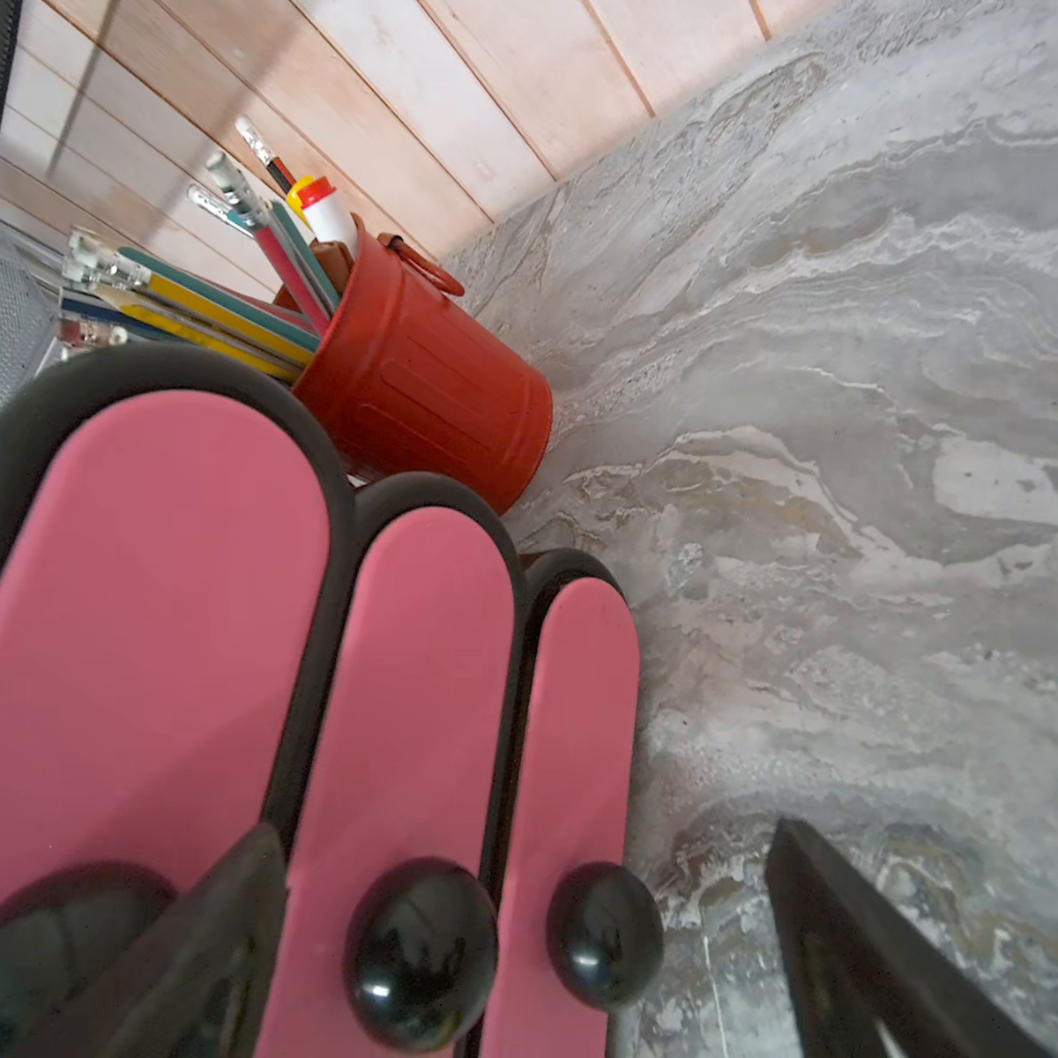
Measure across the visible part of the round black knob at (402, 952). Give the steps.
Actual span ~ 2.9 cm
Opposite edges: (347, 946), (496, 964)
Span in the image = sqrt((496 - 347)**2 + (964 - 946)**2) = 150 px
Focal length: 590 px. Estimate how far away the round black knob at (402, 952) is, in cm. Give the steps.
Depth = focal length * actual span / span in the image = 590 * 2.9 / 150 = 11.4 cm
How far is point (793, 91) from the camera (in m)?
0.26
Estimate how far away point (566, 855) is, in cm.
16.4
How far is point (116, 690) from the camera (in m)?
0.09
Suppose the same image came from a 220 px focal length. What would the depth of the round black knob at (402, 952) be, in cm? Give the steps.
Depth = focal length * actual span / span in the image = 220 * 2.9 / 150 = 4.3 cm
